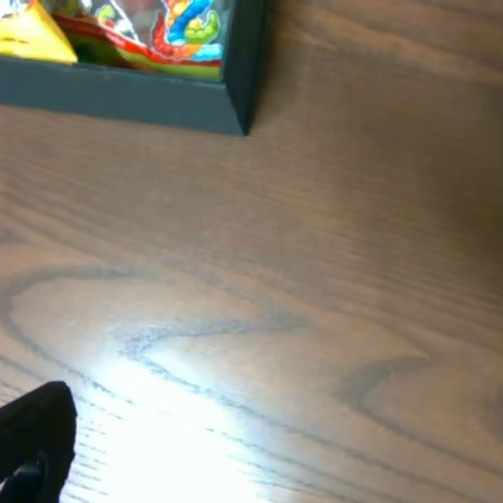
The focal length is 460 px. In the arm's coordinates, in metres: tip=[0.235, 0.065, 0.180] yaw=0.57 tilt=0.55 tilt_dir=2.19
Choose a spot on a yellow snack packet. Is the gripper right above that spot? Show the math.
Yellow snack packet: pixel (7, 27)
Going straight down, the gripper lands at: (297, 342)
Error right in the image ≈ -0.146 m
Error up in the image ≈ 0.160 m
Image right, in the arm's axes = (cos(yaw), sin(yaw)) = (cos(0.57), sin(0.57)) = (0.842, 0.540)
Image up, in the arm's axes = (-sin(yaw), cos(yaw)) = (-0.540, 0.842)
Move = error right * image right + error up * image up = -0.146 * (0.842, 0.540) + 0.160 * (-0.540, 0.842) = (-0.209, 0.056) m
Goal = tip + move = (0.235, 0.065) + (-0.209, 0.056) = (0.026, 0.121) m
Length of the move = sqrt((-0.209)^2 + 0.056^2) = 0.216 m
Lined up (within 0.02 m)? 0.216 >= 0.02, so no
